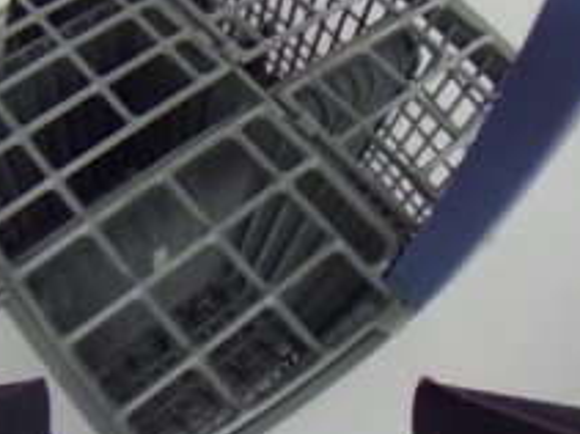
For the log: distance between the spot at pixel (562, 1) and the spot at pixel (476, 262)?
(A) 3.9cm
(B) 20.3cm
(C) 11.7cm
(D) 6.7cm
B
How much extra distance from the camera does the spot at pixel (476, 262) have compared with the spot at pixel (427, 424)?
(A) 30.4cm
(B) 17.9cm
(C) 10.6cm
B
How long would a straight line from the spot at pixel (202, 152) to the spot at pixel (496, 157) be?
(A) 4.0cm
(B) 2.5cm
(C) 6.3cm
(D) 9.9cm
C
I need the actual distance from the spot at pixel (322, 94) to the spot at pixel (427, 424), not the on-screen one.
(A) 8.3cm
(B) 5.7cm
A
